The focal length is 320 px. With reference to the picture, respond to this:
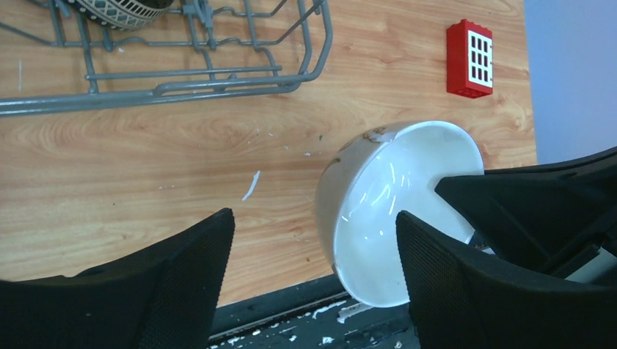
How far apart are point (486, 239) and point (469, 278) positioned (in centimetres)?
14.1

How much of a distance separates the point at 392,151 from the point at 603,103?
0.544 metres

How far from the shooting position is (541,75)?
58.8cm

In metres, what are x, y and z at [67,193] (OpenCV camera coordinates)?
(-0.187, 0.015, 0.246)

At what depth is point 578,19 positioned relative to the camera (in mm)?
539

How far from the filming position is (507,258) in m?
0.188

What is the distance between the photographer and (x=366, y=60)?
39.1cm

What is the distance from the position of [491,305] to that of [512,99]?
23.20 inches

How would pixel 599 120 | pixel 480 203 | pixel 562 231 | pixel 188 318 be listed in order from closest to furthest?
pixel 188 318
pixel 562 231
pixel 480 203
pixel 599 120

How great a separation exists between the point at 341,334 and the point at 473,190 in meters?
0.245

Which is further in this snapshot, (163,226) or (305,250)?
(305,250)

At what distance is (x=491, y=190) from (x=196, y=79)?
259 millimetres

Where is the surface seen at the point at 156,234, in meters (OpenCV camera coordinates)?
(-0.131, 0.052, 0.275)

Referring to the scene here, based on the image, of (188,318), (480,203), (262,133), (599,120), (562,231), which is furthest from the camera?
(599,120)

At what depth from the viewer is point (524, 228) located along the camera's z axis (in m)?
0.178

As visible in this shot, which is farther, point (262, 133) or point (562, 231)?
point (262, 133)

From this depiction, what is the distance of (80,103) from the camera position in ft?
0.627

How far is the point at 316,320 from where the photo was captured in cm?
34.6

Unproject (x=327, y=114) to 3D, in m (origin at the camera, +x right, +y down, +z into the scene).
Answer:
(0.022, -0.069, 0.361)

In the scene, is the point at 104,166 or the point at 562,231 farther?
the point at 104,166

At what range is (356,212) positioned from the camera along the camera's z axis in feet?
0.731

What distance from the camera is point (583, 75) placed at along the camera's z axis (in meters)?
0.538
